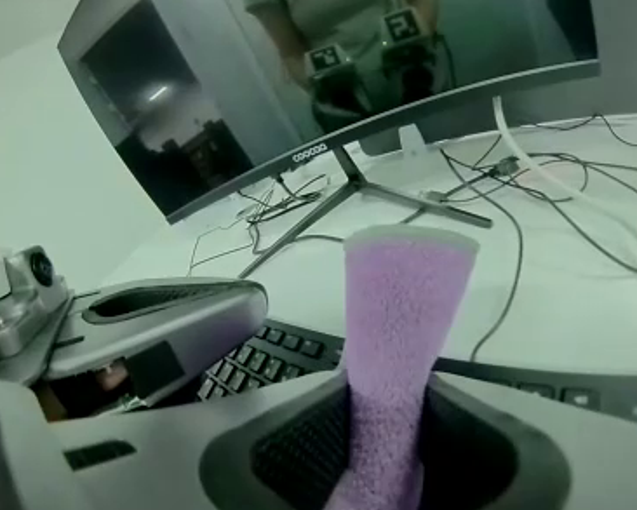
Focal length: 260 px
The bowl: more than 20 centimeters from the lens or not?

I can't answer that: there isn't a bowl in the photo.

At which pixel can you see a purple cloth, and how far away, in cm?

(399,322), 9.2 centimeters

